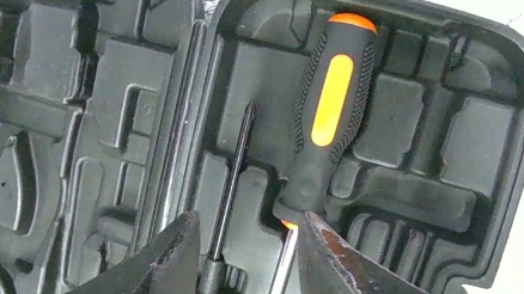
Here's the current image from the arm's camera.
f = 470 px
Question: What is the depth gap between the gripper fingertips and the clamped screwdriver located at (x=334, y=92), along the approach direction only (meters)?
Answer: About 0.069 m.

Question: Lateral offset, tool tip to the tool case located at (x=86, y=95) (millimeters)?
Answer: Left 86 mm.

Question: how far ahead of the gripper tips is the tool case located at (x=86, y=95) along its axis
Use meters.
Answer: About 0.105 m.

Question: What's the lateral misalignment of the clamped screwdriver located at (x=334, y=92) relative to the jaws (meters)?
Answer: Right 0.036 m.

